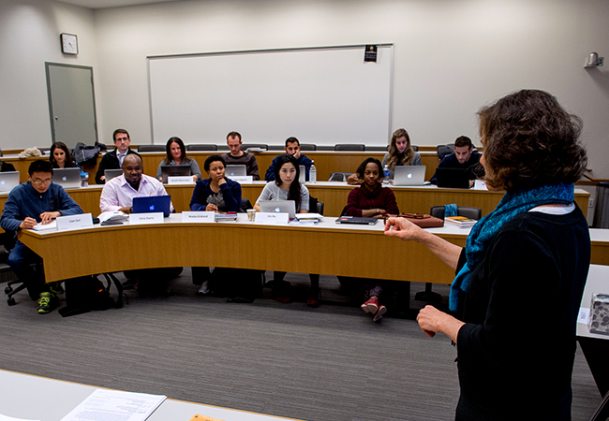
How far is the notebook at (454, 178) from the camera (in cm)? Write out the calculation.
Endpoints: (436, 177), (468, 178)
Real span: about 33.8 cm
Apparent span = sqrt((468 - 436)^2 + (178 - 177)^2) = 32 px
Focal length: about 410 px
Depth = focal length * real span / apparent span = 410 * 33.8 / 32 = 433.1 cm
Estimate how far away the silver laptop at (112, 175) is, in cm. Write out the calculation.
Endpoints: (104, 174), (122, 174)
Real span: about 19.8 cm
Apparent span = 122 - 104 = 18 px
Depth = focal length * real span / apparent span = 410 * 19.8 / 18 = 451.0 cm
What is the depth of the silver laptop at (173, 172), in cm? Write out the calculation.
Endpoints: (161, 174), (190, 172)
Real span: about 35.9 cm
Apparent span = sqrt((190 - 161)^2 + (174 - 172)^2) = 29 px
Depth = focal length * real span / apparent span = 410 * 35.9 / 29 = 507.6 cm
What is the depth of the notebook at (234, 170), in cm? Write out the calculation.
Endpoints: (225, 170), (246, 170)
Real span: about 26.8 cm
Apparent span = 246 - 225 = 21 px
Depth = focal length * real span / apparent span = 410 * 26.8 / 21 = 523.2 cm
